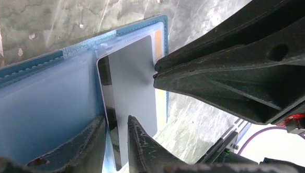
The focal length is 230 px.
* **the grey-faced card located at (133, 81) distance from point (277, 53) (inches):** 3
* **the grey-faced card located at (133, 81) range from camera (inches):** 6
* **point (29, 150) depth (inches):** 4
* **depth at point (188, 9) (inches):** 8
* **point (251, 36) camera range (inches):** 5
* **measured distance point (59, 17) to point (251, 36) (inches):** 4
* **point (253, 48) distance from lens (inches):** 5
* **estimated depth of point (59, 17) (inches):** 4
